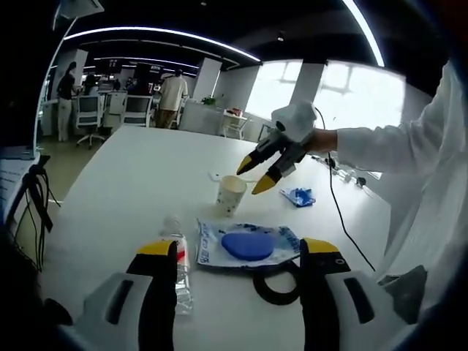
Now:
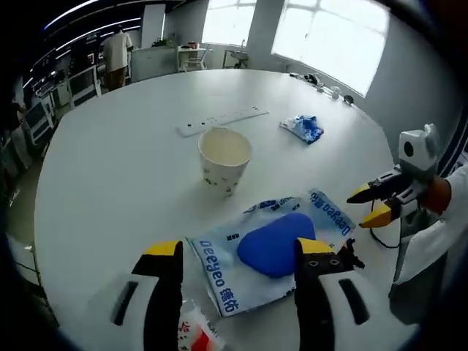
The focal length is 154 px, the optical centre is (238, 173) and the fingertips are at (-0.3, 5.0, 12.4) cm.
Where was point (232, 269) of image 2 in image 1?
[214, 244]
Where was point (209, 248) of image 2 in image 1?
[206, 228]
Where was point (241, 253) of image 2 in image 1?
[223, 240]
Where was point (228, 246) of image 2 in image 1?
[217, 235]
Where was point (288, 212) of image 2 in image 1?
[261, 233]
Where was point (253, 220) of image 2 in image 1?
[237, 230]
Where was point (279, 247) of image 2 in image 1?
[247, 246]
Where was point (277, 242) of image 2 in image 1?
[247, 243]
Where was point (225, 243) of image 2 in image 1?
[216, 232]
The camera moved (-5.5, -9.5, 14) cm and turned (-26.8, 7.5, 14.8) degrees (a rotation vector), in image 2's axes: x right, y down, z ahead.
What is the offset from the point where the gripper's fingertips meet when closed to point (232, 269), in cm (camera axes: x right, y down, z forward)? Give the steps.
Match in image 1: (214, 244)
Lens distortion: large, but it mostly cancels out here
Without the rotation = (214, 244) rotated by (26.8, -7.5, -14.8) degrees = (205, 175)
Parallax in y = 175 - 269 = -94 px
Pixels from centre = 175 - 173 = 2 px
Depth = (focal length · move down - pixels from centre · move ahead) / parallax = (154 · (-9.5) - 2 · 14) / (-94) = (-1463 - 28) / (-94) = -1491 / (-94) = 15.9 cm
Right of the camera ≈ -0.7 cm
Down from the camera ≈ 11.4 cm
Offset = (right, down, depth) - fingertips = (-0.7, 11.4, 15.9) - (-0.3, 5.0, 12.4) = (-0.4, 6.4, 3.5) cm
Is that point where the fingertips would close? no
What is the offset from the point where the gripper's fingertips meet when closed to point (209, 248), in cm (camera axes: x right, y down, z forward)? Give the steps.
Match in image 1: (206, 228)
Lens distortion: small
Without the rotation = (206, 228) rotated by (26.8, -7.5, -14.8) degrees = (193, 164)
Parallax in y = 164 - 248 = -84 px
Pixels from centre = 164 - 173 = -9 px
Depth = (focal length · move down - pixels from centre · move ahead) / parallax = (154 · (-9.5) - (-9) · 14) / (-84) = (-1463 - (-126)) / (-84) = -1337 / (-84) = 15.9 cm
Right of the camera ≈ -3.3 cm
Down from the camera ≈ 8.6 cm
Offset = (right, down, depth) - fingertips = (-3.3, 8.6, 15.9) - (-0.3, 5.0, 12.4) = (-3.0, 3.6, 3.5) cm
Is that point where the fingertips would close? no
